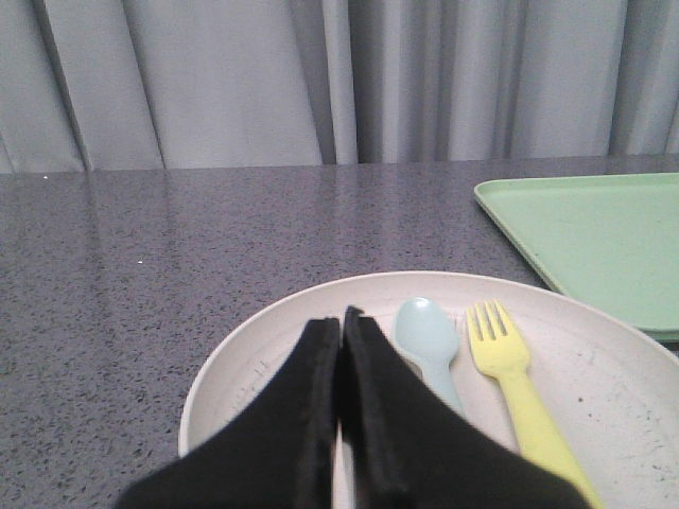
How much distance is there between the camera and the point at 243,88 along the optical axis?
610mm

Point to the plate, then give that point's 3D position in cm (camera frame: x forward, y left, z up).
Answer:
(594, 361), at (24.6, -11.9, -6.1)

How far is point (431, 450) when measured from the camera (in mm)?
66

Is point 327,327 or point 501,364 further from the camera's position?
point 501,364

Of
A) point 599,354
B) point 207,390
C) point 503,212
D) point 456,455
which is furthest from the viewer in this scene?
point 503,212

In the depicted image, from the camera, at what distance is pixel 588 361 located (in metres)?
0.247

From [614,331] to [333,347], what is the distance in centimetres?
18.8

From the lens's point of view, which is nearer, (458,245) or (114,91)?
(458,245)

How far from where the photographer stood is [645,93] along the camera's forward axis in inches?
24.57

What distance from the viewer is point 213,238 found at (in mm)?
428

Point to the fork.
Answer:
(520, 392)

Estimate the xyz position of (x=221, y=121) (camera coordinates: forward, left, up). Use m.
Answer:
(0.626, 0.143, 0.131)

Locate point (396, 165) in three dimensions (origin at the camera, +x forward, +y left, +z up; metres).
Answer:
(0.623, -0.067, 0.078)

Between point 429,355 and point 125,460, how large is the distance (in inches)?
5.43

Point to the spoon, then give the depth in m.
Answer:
(428, 334), 0.262 m

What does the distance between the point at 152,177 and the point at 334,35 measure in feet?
0.872

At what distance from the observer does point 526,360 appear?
24.5 cm

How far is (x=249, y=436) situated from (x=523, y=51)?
648 mm

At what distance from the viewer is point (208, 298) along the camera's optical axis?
1.091 feet

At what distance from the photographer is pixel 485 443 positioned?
69mm
